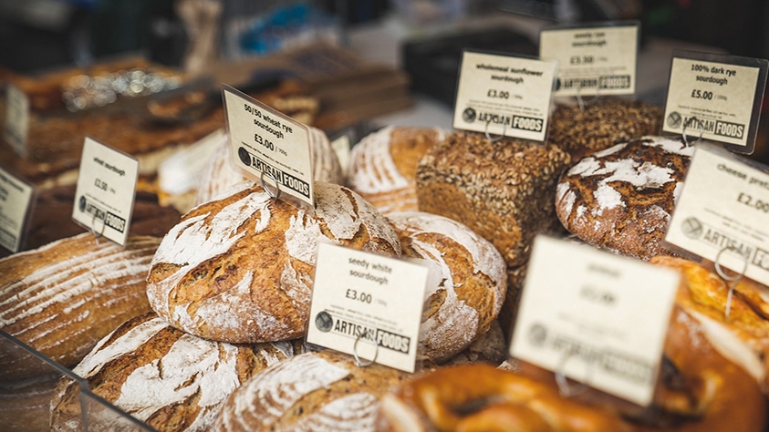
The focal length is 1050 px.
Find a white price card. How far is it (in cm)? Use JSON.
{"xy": [594, 317], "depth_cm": 64.2}
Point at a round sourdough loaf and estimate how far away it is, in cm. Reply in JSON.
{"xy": [256, 262], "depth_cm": 88.8}
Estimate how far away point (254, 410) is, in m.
0.785
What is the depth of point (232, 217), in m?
0.926
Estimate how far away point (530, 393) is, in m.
0.651
